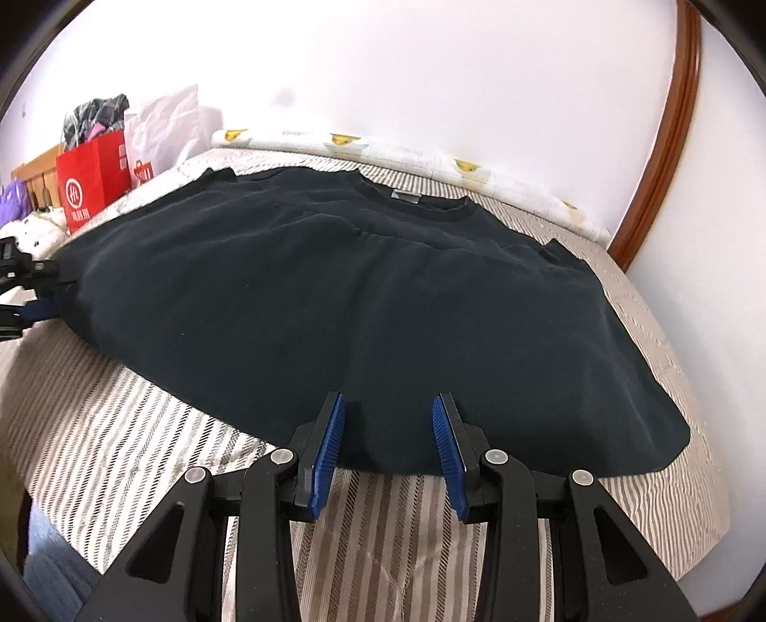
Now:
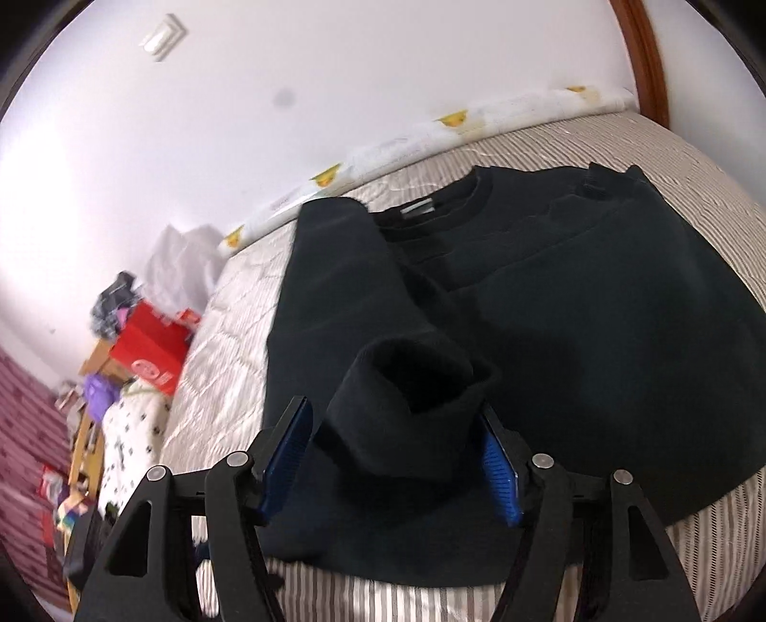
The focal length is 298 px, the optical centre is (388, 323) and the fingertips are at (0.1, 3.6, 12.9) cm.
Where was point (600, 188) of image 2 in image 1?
[553, 256]
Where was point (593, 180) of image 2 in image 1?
[550, 249]
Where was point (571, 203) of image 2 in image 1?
[527, 251]
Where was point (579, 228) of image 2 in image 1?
[526, 260]
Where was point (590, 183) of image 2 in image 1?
[547, 249]
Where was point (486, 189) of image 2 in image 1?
[466, 213]
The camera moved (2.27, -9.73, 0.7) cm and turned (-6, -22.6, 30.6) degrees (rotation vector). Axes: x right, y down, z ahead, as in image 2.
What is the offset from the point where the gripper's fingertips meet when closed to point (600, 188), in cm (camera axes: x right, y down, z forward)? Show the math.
Match in image 1: (553, 256)
Lens distortion: noticeable, but triangulation still works here
Corrected for the turn = (553, 256) rotated by (6, 22.6, -30.6) degrees = (667, 46)
Disparity in y = 46 − 188 = -142 px
Pixels from centre = 46 − 323 = -277 px
Depth = (focal length × move down − pixels from centre × move ahead) ÷ disparity = (298 × (-9.73) − (-277) × 0.7) ÷ (-142) = (-2899.54 − (-193.9)) ÷ (-142) = -2705.64 ÷ (-142) = 19.1 cm
Right of the camera ≈ 18.6 cm
Down from the camera ≈ -11.8 cm
Offset = (right, down, depth) − fingertips = (18.6, -11.8, 19.1) − (0.1, 3.6, 12.9) = (18.5, -15.4, 6.2) cm
If I closed now, would that point be between the fingertips? no
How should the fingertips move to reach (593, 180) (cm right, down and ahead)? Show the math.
Match in image 1: (550, 249)
Lens distortion: noticeable, but triangulation still works here
Corrected for the turn = (550, 249) rotated by (6, 22.6, -30.6) degrees = (657, 41)
Disparity in y = 41 − 180 = -139 px
Pixels from centre = 41 − 323 = -282 px
Depth = (focal length × move down − pixels from centre × move ahead) ÷ disparity = (298 × (-9.73) − (-282) × 0.7) ÷ (-139) = (-2899.54 − (-197.4)) ÷ (-139) = -2702.14 ÷ (-139) = 19.4 cm
Right of the camera ≈ 18.2 cm
Down from the camera ≈ -12.7 cm
Offset = (right, down, depth) − fingertips = (18.2, -12.7, 19.4) − (0.1, 3.6, 12.9) = (18.1, -16.3, 6.5) cm
If I closed now, would that point be between the fingertips? no
